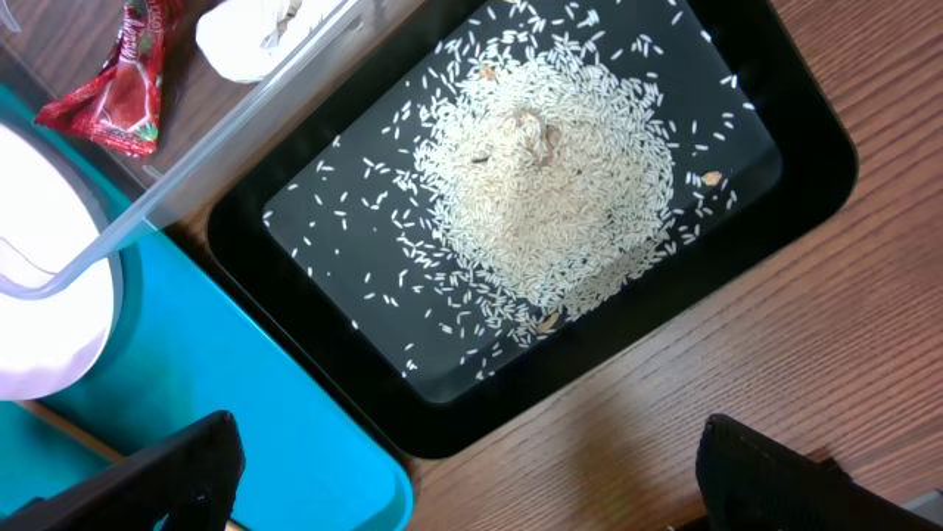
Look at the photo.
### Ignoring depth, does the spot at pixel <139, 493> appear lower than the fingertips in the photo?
Yes.

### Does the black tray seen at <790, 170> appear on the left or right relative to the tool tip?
With the gripper as reference, the black tray seen at <790, 170> sits to the right.

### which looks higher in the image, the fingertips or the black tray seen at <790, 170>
In the image, the black tray seen at <790, 170> appears higher than the fingertips.

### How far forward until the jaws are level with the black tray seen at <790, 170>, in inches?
For the fingertips to be even with the black tray seen at <790, 170>, the arm must advance 6.9 in.

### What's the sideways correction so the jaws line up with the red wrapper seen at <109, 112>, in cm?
Centering the tool tip on the red wrapper seen at <109, 112> calls for a sideways translation of 19.1 cm left.

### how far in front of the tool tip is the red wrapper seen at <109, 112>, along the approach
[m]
Moving straight along its axis, the tool tip reaches the level of the red wrapper seen at <109, 112> after 0.188 m.

